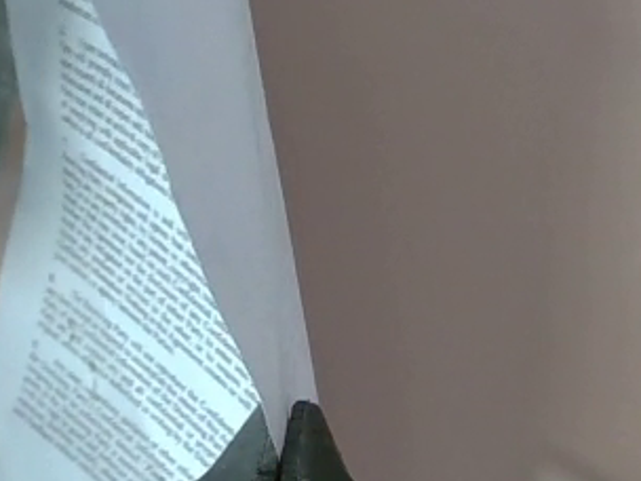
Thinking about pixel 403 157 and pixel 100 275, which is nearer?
pixel 403 157

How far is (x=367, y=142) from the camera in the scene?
211mm

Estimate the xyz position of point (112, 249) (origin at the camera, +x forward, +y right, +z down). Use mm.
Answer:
(263, -66, 3)

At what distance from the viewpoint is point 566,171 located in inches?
7.22

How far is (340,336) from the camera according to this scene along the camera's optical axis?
0.706 feet

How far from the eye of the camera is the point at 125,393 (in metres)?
0.260

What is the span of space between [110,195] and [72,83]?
3.8 cm

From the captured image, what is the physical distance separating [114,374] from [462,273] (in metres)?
0.124

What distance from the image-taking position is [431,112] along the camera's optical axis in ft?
0.660

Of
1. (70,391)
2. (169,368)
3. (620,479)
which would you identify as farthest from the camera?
(70,391)

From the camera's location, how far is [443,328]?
199 millimetres

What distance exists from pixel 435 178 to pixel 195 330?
8.7 centimetres

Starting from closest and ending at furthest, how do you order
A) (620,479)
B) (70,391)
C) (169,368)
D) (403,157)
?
(620,479)
(403,157)
(169,368)
(70,391)

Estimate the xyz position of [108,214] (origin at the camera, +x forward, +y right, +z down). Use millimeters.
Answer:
(264, -67, -8)

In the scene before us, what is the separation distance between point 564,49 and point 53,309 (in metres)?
0.183

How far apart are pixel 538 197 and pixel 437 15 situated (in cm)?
5.0

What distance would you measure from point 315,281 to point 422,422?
47mm

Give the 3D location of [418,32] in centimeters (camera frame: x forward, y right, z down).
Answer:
(20.3, 2.3, -4.9)

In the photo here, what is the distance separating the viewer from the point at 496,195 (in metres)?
0.192

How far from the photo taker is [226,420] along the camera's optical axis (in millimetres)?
236

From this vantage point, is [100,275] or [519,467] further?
[100,275]

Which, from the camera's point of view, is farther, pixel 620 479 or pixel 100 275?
pixel 100 275

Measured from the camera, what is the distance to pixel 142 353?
0.838 feet
